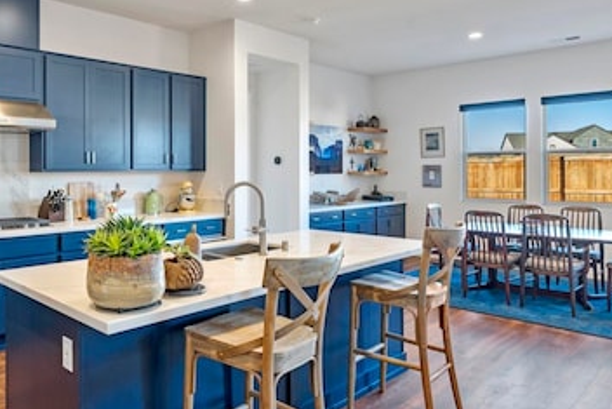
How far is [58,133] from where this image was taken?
4.06 meters

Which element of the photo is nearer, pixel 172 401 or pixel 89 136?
pixel 172 401

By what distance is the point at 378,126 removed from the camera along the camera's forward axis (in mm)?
8358

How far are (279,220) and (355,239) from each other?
2489 millimetres

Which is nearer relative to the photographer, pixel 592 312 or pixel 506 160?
pixel 592 312

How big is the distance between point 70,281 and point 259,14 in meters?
3.54

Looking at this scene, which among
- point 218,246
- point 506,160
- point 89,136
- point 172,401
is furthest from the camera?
point 506,160

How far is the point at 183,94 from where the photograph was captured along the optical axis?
5129mm

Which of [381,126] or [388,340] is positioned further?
[381,126]

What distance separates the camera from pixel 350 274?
3.08 m

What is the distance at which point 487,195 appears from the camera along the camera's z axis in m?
7.67

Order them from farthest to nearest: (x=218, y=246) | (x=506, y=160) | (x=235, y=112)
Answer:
1. (x=506, y=160)
2. (x=235, y=112)
3. (x=218, y=246)

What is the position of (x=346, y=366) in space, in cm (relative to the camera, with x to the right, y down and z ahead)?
(20, 90, 313)

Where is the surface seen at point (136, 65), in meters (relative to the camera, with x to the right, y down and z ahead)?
(-1.67, -1.37, 4.92)

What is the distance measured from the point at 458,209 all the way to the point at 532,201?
0.94 m

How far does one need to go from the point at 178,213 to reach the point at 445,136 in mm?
4304

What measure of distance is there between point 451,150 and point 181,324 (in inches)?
248

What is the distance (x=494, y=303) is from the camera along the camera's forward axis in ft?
18.3

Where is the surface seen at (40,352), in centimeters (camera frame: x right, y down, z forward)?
(-107, 60, 203)

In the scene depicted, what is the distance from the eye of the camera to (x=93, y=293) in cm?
178

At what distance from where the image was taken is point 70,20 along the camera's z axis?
435cm

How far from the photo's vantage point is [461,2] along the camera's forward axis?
486 cm

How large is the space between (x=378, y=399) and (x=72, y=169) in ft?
9.53
